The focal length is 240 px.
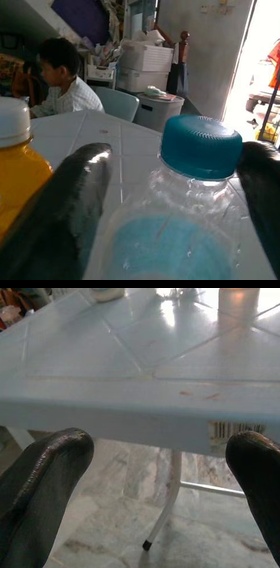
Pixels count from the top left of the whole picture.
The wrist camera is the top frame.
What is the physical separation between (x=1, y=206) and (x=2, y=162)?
0.077 feet

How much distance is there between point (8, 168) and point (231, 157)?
0.12 m

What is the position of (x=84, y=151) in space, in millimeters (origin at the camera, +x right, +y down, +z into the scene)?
(-20, 4, 85)

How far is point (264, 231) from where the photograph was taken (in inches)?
2.86

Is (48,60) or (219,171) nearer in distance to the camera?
(219,171)

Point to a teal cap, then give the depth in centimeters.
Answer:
(200, 145), 8.2 centimeters

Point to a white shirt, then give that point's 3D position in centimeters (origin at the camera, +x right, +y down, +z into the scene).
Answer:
[83, 98], at (-28.4, -21.2, 122.1)

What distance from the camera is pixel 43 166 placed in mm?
150

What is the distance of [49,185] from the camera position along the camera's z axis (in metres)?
0.07

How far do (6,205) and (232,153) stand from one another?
120 millimetres

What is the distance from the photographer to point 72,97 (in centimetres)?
119.9

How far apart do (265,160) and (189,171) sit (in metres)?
0.03

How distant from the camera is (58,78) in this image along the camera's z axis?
1.21m

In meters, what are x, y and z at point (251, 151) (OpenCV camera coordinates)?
(0.040, 0.004, 0.082)

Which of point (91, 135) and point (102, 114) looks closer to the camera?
point (91, 135)

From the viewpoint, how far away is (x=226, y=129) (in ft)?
0.30

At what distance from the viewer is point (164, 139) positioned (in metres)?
0.10

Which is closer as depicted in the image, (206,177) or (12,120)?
(206,177)

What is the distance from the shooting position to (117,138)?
1.967ft
